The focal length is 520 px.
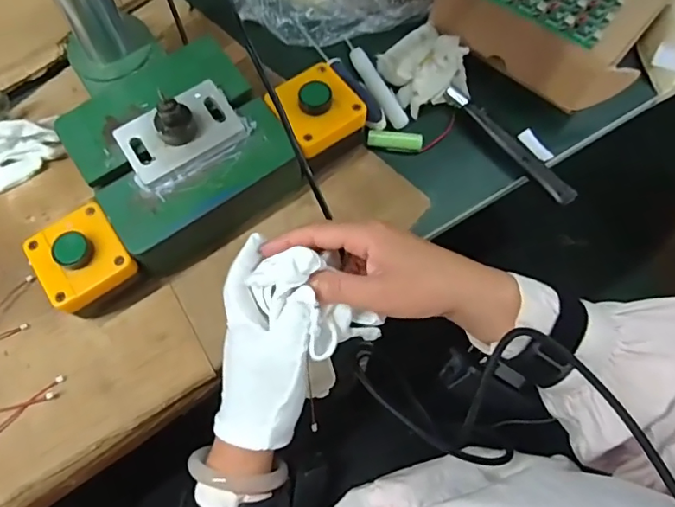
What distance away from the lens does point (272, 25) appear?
1.655 ft

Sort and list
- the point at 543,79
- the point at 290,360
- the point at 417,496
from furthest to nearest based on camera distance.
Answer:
the point at 543,79
the point at 417,496
the point at 290,360

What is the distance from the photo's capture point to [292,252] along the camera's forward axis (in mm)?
347

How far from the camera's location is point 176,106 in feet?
1.288

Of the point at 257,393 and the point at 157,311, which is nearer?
the point at 257,393

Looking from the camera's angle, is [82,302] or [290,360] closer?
[290,360]

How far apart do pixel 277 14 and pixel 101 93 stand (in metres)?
0.187

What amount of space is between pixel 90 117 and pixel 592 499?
0.451m

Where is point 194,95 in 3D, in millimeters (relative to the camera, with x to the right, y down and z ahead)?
(-122, -134, 429)

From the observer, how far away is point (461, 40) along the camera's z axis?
1.655ft

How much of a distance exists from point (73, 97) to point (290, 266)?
323 mm

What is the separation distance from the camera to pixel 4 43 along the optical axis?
0.512 m

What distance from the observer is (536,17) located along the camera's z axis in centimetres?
45.5

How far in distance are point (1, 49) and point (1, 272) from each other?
0.244 meters

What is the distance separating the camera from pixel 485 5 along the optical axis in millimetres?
466

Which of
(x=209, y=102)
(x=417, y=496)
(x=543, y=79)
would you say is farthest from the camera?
(x=543, y=79)

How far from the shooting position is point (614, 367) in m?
0.363

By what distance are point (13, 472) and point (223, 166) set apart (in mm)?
299

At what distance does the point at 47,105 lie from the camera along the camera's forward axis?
49.4cm

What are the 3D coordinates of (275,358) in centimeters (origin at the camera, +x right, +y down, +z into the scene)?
(-4.3, 6.9, 34.7)

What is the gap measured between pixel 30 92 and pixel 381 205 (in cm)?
37.1

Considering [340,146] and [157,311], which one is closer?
[157,311]

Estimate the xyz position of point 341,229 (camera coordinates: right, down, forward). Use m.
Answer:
(0.001, -0.017, 0.363)
